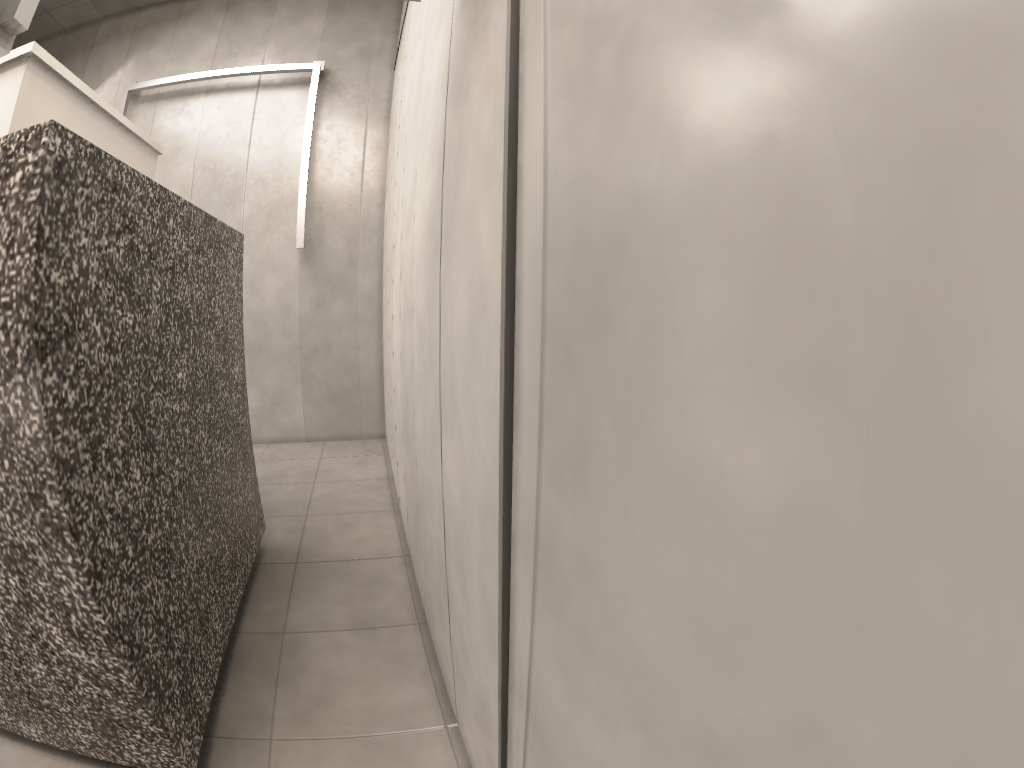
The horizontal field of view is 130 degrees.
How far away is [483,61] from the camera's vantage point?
0.299 meters

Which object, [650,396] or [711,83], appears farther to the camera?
[650,396]

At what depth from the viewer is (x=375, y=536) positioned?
4.116 feet

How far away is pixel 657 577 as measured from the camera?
5.08 inches

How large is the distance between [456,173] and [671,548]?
1.259ft

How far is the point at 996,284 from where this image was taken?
3.9 cm

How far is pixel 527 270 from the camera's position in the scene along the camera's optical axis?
9.04 inches

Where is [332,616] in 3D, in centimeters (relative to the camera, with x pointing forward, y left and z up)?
(86.7, 40.1, -52.0)

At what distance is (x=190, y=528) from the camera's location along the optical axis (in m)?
0.609

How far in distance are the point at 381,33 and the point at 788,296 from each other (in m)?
2.675

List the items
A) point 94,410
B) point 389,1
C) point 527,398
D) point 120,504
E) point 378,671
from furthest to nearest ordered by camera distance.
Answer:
point 389,1
point 378,671
point 120,504
point 94,410
point 527,398

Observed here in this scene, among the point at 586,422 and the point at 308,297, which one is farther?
the point at 308,297

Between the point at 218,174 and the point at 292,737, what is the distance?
90.62 inches

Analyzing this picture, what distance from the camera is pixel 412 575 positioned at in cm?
106.6

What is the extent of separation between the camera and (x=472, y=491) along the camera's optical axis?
1.224ft

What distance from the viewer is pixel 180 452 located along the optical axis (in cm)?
60.9

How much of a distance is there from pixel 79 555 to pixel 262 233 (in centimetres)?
198.4

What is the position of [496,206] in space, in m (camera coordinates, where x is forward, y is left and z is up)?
(0.278, 0.010, 0.115)

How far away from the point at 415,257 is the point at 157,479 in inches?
21.46

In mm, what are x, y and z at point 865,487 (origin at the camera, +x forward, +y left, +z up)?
(65, -65, -19)

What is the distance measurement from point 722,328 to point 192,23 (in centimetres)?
300.7

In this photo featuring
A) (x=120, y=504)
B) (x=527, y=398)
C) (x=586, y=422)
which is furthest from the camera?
(x=120, y=504)

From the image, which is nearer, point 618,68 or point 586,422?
point 618,68
